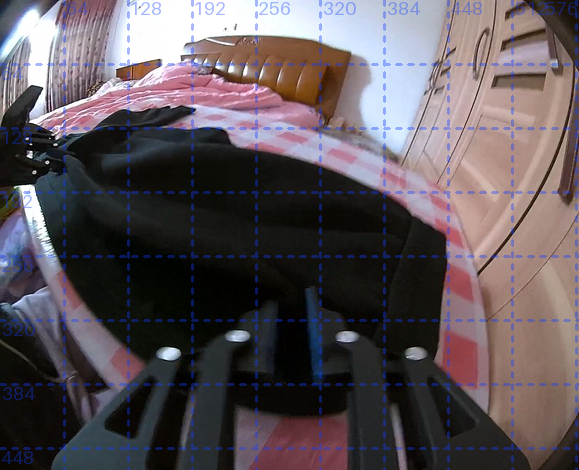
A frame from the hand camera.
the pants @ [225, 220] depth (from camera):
18.0 centimetres
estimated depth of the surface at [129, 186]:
18.3 centimetres
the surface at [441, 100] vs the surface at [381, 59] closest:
The surface at [441, 100]
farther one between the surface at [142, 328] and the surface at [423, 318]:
The surface at [423, 318]
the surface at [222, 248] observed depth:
14.1 centimetres
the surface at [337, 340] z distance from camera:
7.4 centimetres
